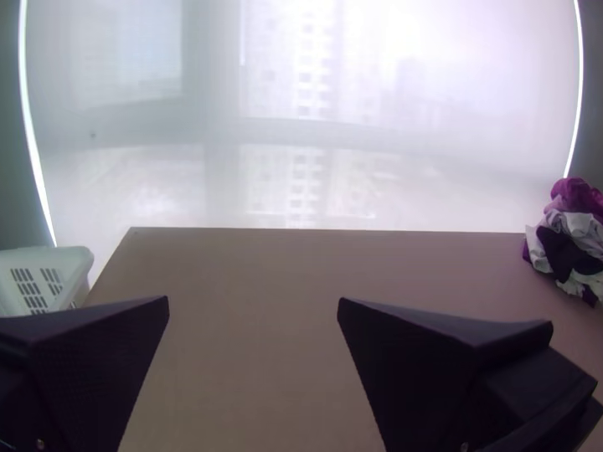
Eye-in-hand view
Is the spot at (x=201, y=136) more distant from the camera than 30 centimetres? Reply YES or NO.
YES
